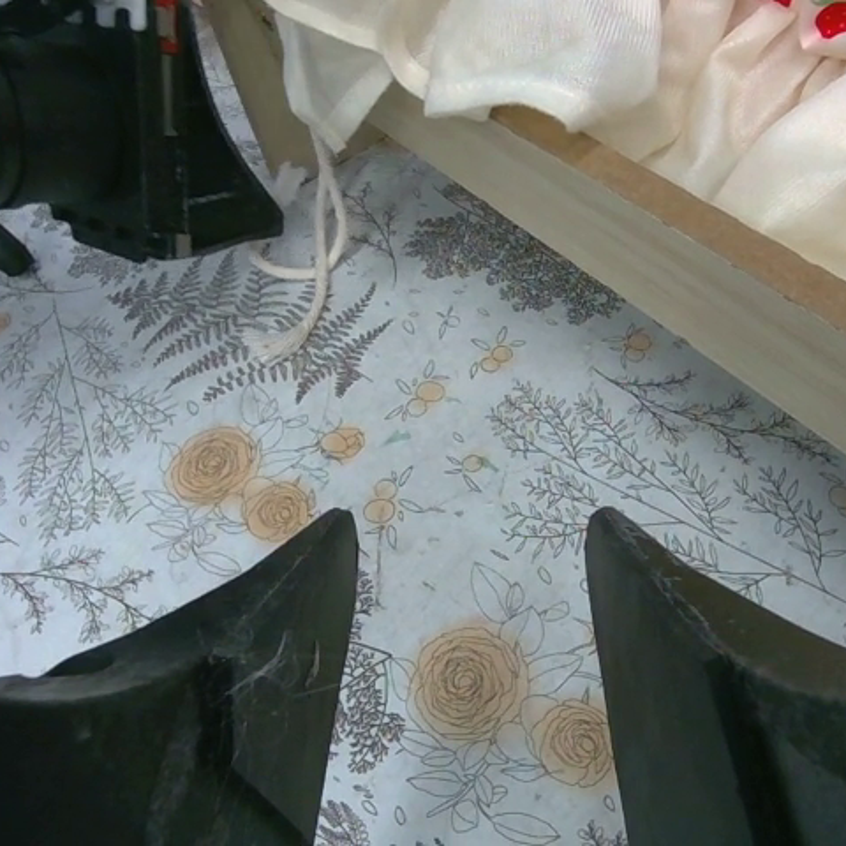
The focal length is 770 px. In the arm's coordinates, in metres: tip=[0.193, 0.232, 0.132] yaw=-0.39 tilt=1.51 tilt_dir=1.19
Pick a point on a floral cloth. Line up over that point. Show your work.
Floral cloth: pixel (74, 459)
Where the gripper would land: (529, 714)
Offset right in the image ≈ -0.199 m
Offset up in the image ≈ 0.117 m
Image right, in the arm's axes = (cos(yaw), sin(yaw)) = (cos(-0.39), sin(-0.39)) = (0.925, -0.380)
Image up, in the arm's axes = (-sin(yaw), cos(yaw)) = (0.380, 0.925)
Move = offset right · image right + offset up · image up = -0.199 · (0.925, -0.380) + 0.117 · (0.380, 0.925) = (-0.140, 0.184) m
Goal = tip + move = (0.193, 0.232) + (-0.140, 0.184) = (0.053, 0.416) m
Length of the move = √((-0.140)² + 0.184²) = 0.231 m
Lined up before moving (within 0.02 m)? 0.231 ≥ 0.02, so no
